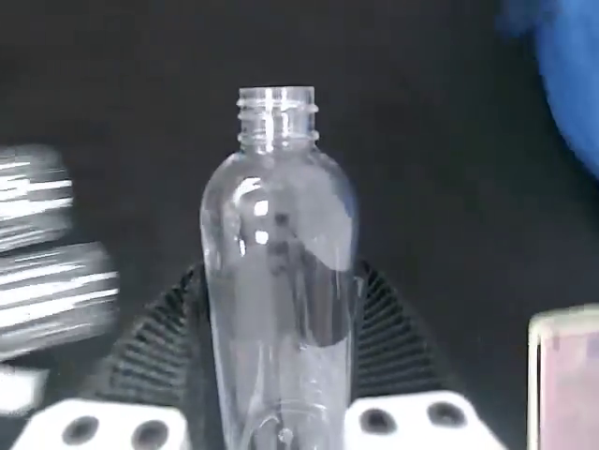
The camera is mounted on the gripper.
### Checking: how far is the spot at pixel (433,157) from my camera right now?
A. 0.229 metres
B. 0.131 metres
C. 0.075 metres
A

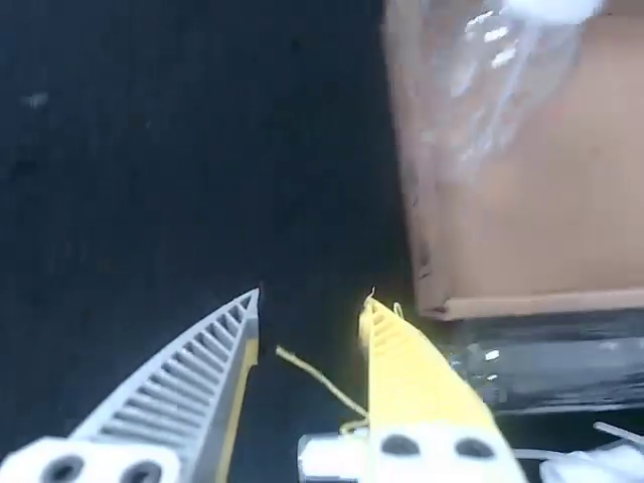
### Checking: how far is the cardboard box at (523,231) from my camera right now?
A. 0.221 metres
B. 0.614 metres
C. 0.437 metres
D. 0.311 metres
A

